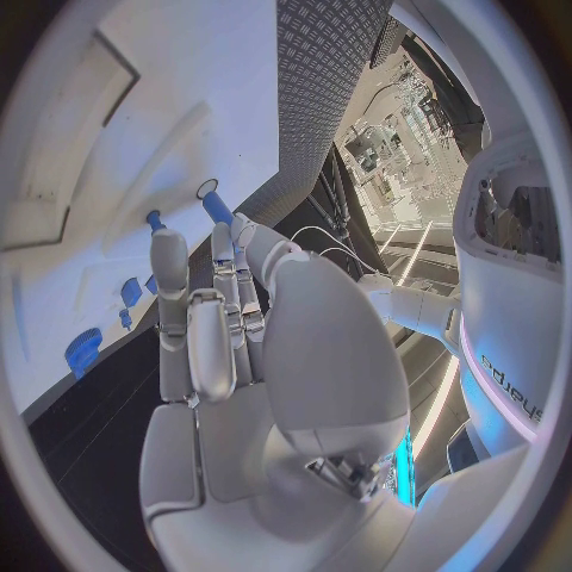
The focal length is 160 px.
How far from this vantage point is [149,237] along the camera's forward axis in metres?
0.112

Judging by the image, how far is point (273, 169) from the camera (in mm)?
199

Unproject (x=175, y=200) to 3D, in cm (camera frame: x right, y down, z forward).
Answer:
(-8.3, -5.3, 10.5)

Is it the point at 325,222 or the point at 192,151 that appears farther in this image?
the point at 325,222

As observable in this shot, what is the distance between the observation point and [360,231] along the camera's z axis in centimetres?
126.4

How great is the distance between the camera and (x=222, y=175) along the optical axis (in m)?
0.130

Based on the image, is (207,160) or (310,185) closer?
(207,160)

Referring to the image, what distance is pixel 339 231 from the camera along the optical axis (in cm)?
61.5

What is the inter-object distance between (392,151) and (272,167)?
10.364 ft

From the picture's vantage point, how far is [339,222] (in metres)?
0.605

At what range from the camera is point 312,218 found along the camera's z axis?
64.3 centimetres

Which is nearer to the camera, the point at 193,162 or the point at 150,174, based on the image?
the point at 150,174

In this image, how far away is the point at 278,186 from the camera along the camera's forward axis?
0.266 m

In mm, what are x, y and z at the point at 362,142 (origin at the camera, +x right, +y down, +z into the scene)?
(1352, -1882, 2060)

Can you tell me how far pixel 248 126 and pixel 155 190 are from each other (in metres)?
0.078

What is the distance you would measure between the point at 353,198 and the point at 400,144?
6.711 feet

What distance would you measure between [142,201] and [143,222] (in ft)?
0.062

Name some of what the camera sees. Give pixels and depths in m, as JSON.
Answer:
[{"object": "blue peg", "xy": [218, 203], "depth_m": 0.128}]
